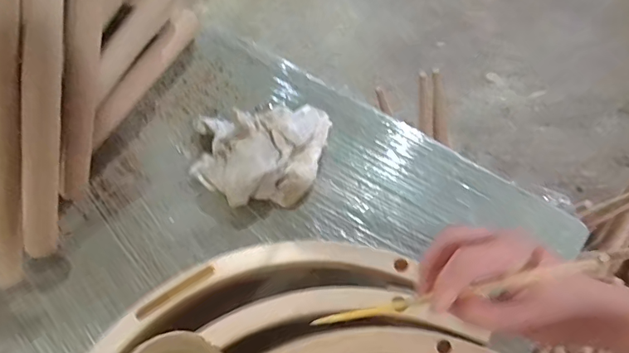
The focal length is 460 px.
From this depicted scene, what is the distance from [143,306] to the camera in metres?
0.47

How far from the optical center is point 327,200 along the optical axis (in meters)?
0.63

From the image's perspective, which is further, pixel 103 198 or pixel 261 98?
pixel 261 98

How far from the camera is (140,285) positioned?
0.58m

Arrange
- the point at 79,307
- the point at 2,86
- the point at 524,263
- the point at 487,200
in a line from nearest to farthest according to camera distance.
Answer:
the point at 524,263 < the point at 2,86 < the point at 79,307 < the point at 487,200

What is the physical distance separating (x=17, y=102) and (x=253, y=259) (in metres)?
0.29

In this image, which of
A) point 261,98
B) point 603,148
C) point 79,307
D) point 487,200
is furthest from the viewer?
point 603,148

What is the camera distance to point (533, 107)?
176.9 cm

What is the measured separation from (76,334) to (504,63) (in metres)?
1.88

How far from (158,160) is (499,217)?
0.48 m

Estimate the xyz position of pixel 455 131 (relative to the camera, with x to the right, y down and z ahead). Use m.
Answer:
(0.515, -0.164, 1.689)

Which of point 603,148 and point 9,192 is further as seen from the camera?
point 603,148

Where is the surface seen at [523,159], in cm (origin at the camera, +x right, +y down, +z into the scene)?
(71.6, -5.8, 159.3)

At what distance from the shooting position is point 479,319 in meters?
0.30

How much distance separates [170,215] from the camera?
2.052 ft

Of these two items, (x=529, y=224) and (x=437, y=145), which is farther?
(x=437, y=145)

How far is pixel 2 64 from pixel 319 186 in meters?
0.38

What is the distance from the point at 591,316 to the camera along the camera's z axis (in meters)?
0.29

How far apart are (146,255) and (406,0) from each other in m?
1.83

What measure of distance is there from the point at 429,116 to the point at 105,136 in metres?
0.65

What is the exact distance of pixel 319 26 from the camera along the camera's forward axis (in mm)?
1943

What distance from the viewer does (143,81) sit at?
2.307 feet

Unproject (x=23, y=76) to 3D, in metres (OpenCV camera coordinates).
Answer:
(-0.290, -0.100, 0.464)
